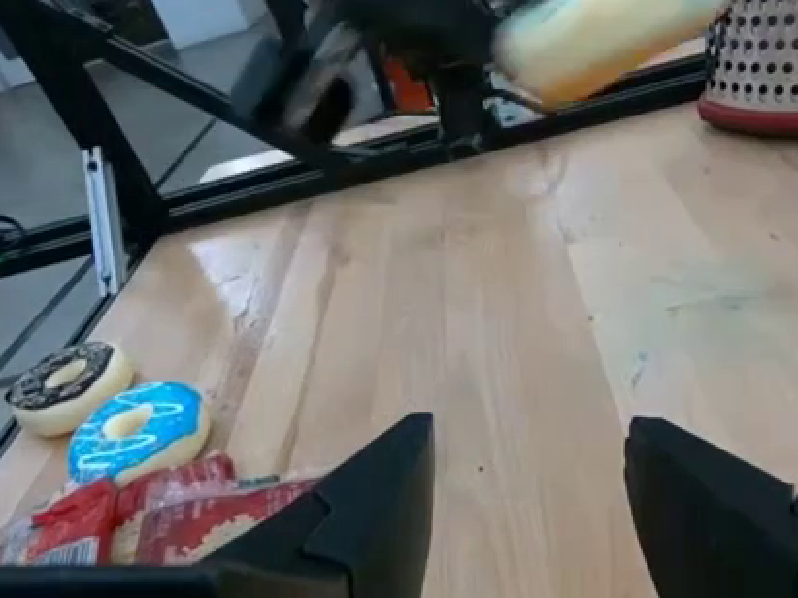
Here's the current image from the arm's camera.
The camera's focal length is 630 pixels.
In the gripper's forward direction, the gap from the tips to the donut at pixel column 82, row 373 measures 31 cm.
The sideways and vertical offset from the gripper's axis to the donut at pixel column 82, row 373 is 28 cm left and 13 cm down.
